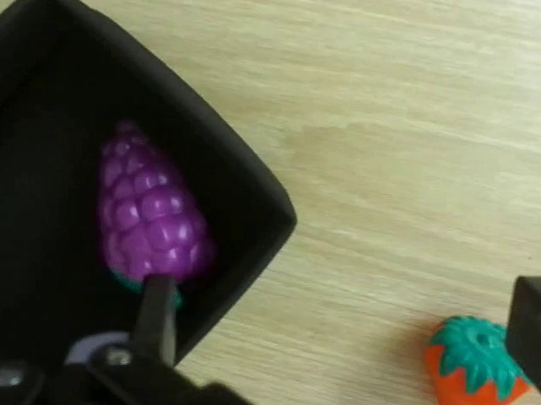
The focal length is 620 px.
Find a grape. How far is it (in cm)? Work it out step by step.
Pixel: (155, 211)
Endpoints: (99, 231), (184, 184)
Size in the image = √((184 − 99)² + (231 − 184)²) = 97 px
True size ≈ 4.3 cm
Depth = focal length × true size ÷ size in the image = 620 × 4.3 ÷ 97 = 27.5 cm
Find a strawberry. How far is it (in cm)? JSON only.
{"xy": [470, 368], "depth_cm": 26.5}
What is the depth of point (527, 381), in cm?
26.5
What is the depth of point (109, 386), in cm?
10.7
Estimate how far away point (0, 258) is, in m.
0.303
